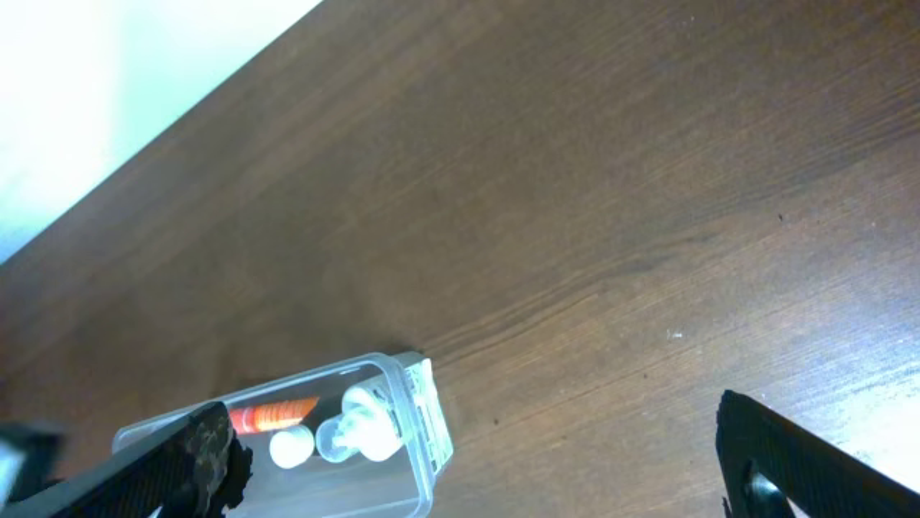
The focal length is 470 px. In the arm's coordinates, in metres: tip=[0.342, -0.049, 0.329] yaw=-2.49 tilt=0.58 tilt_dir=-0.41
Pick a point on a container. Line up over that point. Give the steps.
Container: pixel (355, 488)
Where the gripper would land: (572, 321)
Error right in the image ≈ -0.219 m
Error up in the image ≈ -0.178 m
Image right, in the arm's axes = (cos(yaw), sin(yaw)) = (cos(-2.49), sin(-2.49)) = (-0.795, -0.606)
Image up, in the arm's axes = (-sin(yaw), cos(yaw)) = (0.606, -0.795)
Move = error right * image right + error up * image up = -0.219 * (-0.795, -0.606) + (-0.178) * (0.606, -0.795) = (0.066, 0.274) m
Target = tip + move = (0.342, -0.049) + (0.066, 0.274) = (0.408, 0.225) m
Length of the move = sqrt(0.066^2 + 0.274^2) = 0.282 m
Already lined up (within 0.02 m)? 0.282 >= 0.02, so no
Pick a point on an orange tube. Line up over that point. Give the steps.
Orange tube: pixel (273, 416)
Where the gripper would land: (572, 321)
Error right in the image ≈ -0.294 m
Error up in the image ≈ -0.102 m
Image right, in the arm's axes = (cos(yaw), sin(yaw)) = (cos(-2.49), sin(-2.49)) = (-0.795, -0.606)
Image up, in the arm's axes = (-sin(yaw), cos(yaw)) = (0.606, -0.795)
Move = error right * image right + error up * image up = -0.294 * (-0.795, -0.606) + (-0.102) * (0.606, -0.795) = (0.172, 0.259) m
Target = tip + move = (0.342, -0.049) + (0.172, 0.259) = (0.514, 0.210) m
Length of the move = sqrt(0.172^2 + 0.259^2) = 0.311 m
Already lined up (within 0.02 m)? 0.311 >= 0.02, so no
